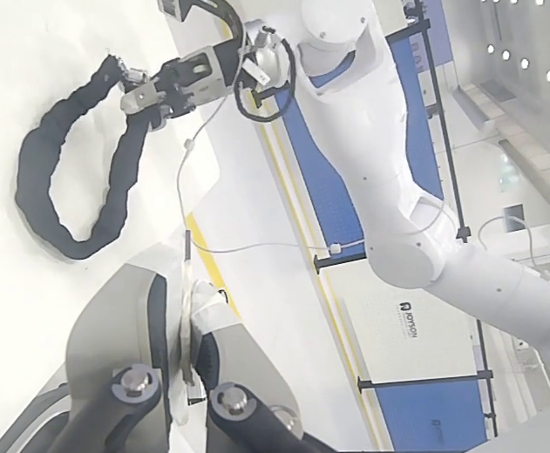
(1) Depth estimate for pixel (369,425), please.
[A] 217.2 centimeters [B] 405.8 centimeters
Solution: B
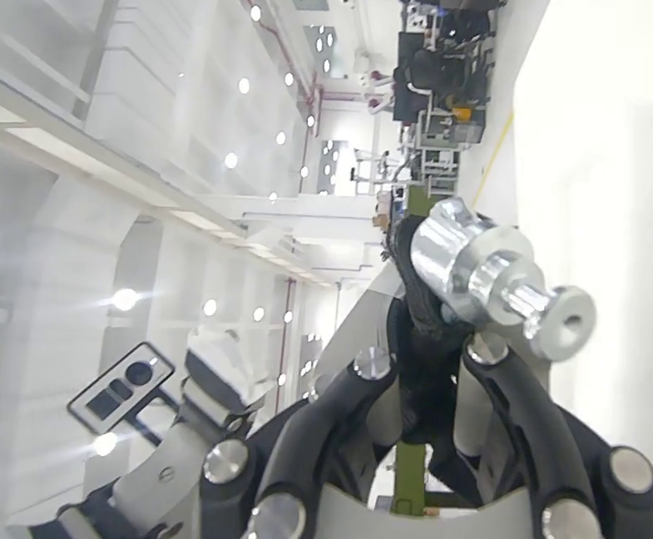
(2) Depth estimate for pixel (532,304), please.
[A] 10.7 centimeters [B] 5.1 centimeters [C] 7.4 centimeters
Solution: C
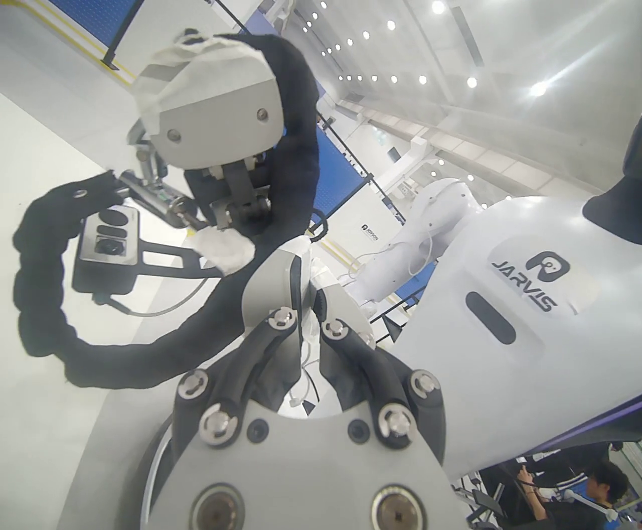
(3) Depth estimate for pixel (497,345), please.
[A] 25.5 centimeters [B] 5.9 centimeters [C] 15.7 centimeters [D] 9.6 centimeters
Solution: A
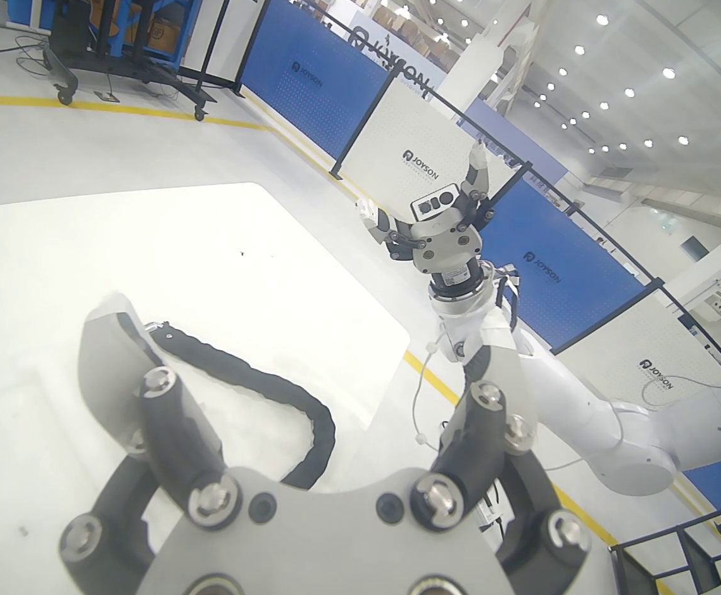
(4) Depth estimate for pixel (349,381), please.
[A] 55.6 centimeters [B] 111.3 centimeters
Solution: A
